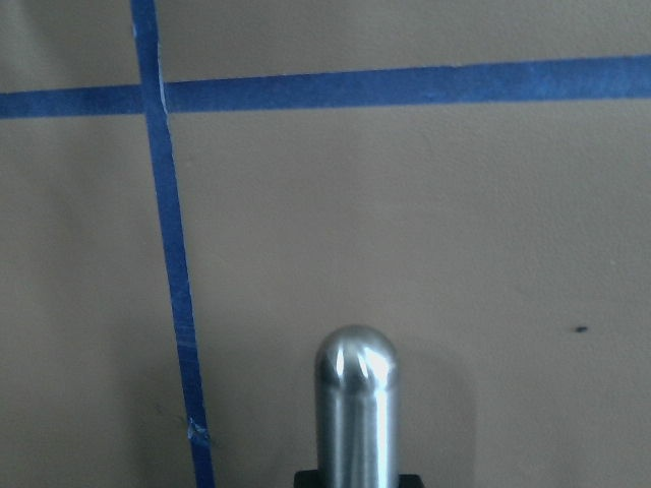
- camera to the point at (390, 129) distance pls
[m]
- ~0.137 m.
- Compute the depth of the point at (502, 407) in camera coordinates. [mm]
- ~147 mm.
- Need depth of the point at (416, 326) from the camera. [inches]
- ~5.9 in.
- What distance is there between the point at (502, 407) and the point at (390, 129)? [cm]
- ~9.2 cm.
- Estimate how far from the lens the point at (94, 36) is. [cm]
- ~16.2 cm.
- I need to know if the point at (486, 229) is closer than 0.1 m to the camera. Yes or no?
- No.
